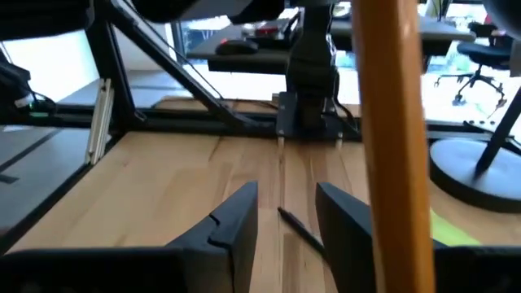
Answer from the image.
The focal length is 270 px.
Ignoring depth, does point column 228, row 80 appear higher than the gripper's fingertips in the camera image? yes
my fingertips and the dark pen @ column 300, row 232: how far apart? 23.6 cm
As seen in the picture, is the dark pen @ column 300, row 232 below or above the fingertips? below
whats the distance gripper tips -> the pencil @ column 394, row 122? 7.4 cm
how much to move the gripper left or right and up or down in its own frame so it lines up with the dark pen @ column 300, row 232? right 3.2 cm, then down 15.7 cm
